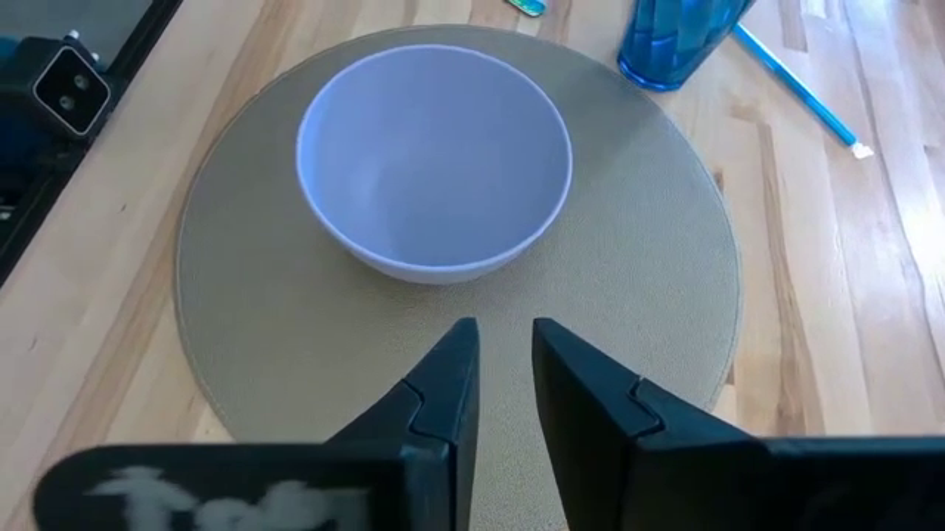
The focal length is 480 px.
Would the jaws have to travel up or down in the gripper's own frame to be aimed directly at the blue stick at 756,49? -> Move up.
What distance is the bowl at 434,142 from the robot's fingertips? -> I estimate 238 millimeters.
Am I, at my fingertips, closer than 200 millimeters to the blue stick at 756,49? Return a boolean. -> False
